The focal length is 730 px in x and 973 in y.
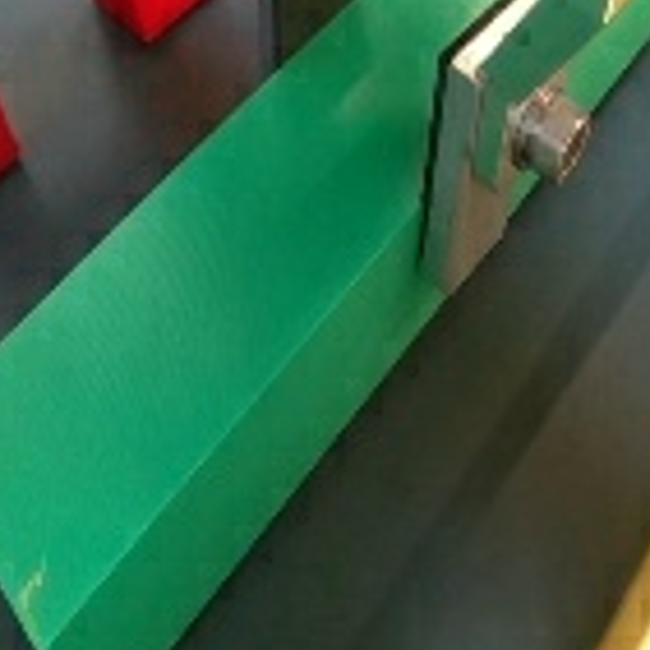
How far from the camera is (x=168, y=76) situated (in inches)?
8.09

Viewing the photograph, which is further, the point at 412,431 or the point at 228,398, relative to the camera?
the point at 412,431

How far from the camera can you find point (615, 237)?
0.582 feet

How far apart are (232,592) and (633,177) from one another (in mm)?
126

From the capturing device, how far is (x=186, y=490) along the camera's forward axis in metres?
0.11

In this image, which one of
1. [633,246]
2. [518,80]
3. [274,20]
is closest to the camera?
[518,80]

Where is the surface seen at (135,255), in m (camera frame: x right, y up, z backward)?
(-0.032, 0.009, -0.123)

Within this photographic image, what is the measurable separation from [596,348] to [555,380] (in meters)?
0.01

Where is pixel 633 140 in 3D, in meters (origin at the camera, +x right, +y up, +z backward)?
(0.082, 0.037, -0.190)

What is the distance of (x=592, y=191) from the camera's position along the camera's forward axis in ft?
0.60

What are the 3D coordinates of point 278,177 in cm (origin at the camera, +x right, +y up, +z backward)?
(-0.8, 2.0, -13.0)

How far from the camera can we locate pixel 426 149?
132 millimetres

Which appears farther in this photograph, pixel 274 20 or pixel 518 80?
pixel 274 20

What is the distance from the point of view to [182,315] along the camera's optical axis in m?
0.12

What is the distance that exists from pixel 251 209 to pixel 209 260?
0.034 ft

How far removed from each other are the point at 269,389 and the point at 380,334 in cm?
3.0

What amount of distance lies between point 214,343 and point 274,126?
3.6 centimetres

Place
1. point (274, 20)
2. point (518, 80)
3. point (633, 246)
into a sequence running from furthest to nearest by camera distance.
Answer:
1. point (633, 246)
2. point (274, 20)
3. point (518, 80)

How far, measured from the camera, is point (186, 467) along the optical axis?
0.11 meters

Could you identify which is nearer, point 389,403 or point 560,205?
point 389,403

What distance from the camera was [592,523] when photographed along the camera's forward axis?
0.485ft

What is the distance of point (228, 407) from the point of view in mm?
113

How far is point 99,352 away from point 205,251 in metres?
0.02
